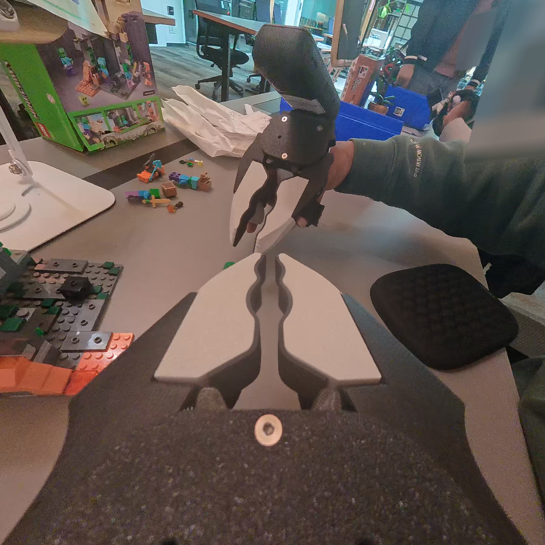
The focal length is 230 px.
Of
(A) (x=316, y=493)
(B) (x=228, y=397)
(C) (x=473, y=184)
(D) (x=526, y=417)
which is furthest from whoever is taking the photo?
(C) (x=473, y=184)

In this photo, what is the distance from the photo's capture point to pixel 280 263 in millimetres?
116

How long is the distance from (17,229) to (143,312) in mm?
179

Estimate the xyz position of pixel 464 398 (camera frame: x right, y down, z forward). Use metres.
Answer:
(0.191, 0.126, 0.228)

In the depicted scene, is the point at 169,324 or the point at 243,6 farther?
the point at 243,6

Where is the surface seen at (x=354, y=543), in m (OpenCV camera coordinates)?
(0.013, 0.043, 0.036)

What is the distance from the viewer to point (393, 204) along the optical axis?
0.330m

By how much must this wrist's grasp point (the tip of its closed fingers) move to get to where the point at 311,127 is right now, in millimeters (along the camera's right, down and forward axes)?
(40, -134, 83)

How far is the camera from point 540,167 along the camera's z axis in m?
0.258

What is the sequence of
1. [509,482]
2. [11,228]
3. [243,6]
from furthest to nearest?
[243,6] → [11,228] → [509,482]

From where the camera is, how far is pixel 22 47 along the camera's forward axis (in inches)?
11.30

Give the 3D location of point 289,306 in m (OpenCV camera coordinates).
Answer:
(0.007, 0.013, 0.091)

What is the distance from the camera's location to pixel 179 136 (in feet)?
1.619

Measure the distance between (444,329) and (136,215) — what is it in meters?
0.403

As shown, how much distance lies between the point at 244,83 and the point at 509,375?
4742 millimetres

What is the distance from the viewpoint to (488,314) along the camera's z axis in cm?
28.5

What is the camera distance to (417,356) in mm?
243

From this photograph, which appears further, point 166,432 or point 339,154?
point 339,154

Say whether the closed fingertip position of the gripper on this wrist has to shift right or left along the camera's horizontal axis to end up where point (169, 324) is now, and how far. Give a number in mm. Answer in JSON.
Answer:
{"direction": "left", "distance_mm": 34}

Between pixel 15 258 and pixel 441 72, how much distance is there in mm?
1525

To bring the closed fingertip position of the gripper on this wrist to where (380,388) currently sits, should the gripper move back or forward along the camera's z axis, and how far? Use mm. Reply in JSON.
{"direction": "back", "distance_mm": 82}

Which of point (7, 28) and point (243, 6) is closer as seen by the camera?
point (7, 28)

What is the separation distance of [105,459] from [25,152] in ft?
1.679

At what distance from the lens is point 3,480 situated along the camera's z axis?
0.450 feet

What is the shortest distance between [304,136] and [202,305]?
0.212m

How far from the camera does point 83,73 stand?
13.07 inches

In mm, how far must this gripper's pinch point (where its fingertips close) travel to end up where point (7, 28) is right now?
306
